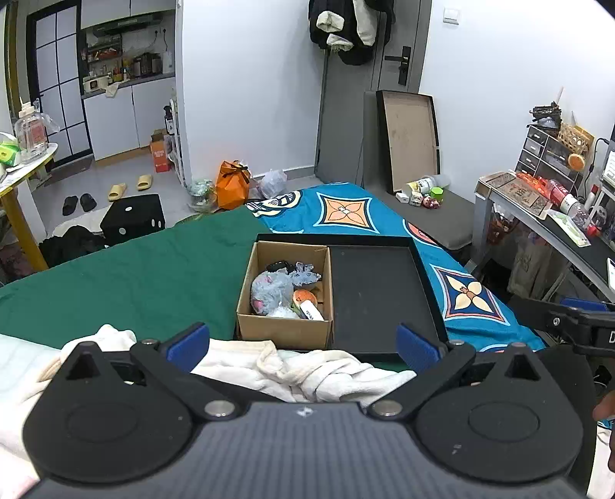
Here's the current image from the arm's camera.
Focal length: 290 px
What's the additional depth of the black tray at pixel x=379, y=292 compared with the box at pixel x=283, y=330? Give it in cm.
Answer: 17.6
Looking at this photo, what's the depth of the bed at pixel x=127, y=276? Give it in cm.
Answer: 61.0
Compute the depth of the crumpled white cloth at pixel x=308, y=369 in camera coordinates. Give it in cm.
Answer: 38.4
the surface at x=377, y=93 vs the surface at x=173, y=243, which is further away
Answer: surface at x=377, y=93
